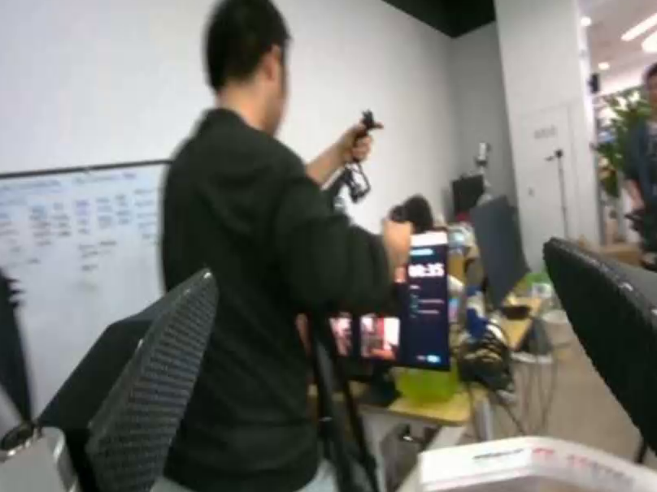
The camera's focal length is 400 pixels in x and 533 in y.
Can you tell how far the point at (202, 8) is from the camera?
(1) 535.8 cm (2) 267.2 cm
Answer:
(2) 267.2 cm
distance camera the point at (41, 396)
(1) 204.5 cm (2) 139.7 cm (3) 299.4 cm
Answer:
(1) 204.5 cm
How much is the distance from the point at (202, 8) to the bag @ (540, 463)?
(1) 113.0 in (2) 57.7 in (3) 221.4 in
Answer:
(1) 113.0 in
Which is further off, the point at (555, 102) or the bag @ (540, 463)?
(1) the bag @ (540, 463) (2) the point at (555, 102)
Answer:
(2) the point at (555, 102)
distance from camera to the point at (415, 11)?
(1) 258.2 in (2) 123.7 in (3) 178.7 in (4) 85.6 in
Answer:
(3) 178.7 in
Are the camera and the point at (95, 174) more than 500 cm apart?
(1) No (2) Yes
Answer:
(1) No
